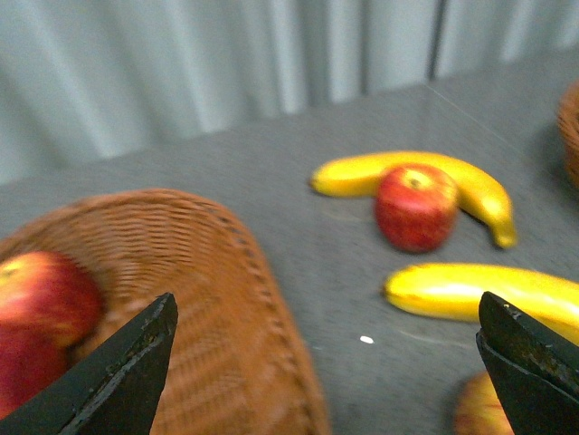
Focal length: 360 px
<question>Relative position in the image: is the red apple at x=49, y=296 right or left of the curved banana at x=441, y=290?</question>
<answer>Left</answer>
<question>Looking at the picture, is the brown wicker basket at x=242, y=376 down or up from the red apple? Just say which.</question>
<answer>Down</answer>
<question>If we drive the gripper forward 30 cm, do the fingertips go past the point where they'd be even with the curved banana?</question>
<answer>Yep</answer>
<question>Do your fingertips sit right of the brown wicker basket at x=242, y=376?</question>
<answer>Yep</answer>
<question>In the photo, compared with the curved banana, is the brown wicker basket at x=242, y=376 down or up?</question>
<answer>Down</answer>
